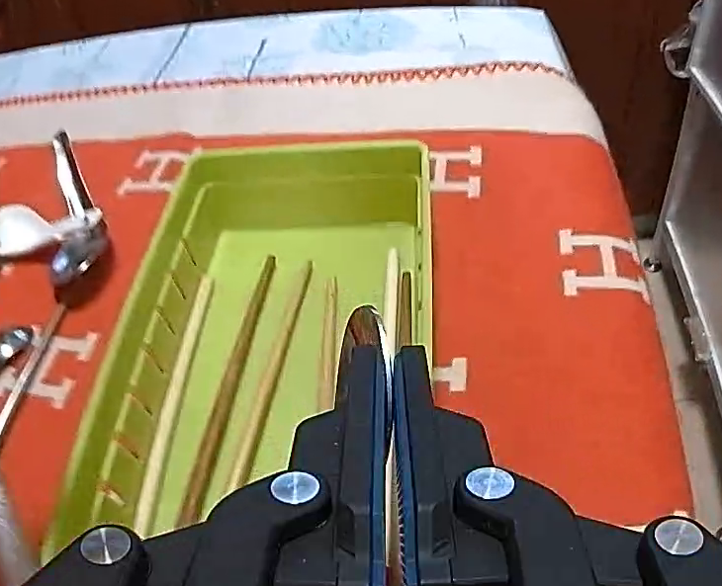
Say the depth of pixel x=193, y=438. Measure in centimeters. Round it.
24 centimeters

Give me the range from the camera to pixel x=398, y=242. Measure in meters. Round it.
0.29 meters

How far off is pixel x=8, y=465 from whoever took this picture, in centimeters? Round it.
23 centimeters

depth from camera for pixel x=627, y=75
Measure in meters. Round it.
0.86 meters

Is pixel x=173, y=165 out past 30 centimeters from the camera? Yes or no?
yes

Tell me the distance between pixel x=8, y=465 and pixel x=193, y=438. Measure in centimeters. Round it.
9 centimeters

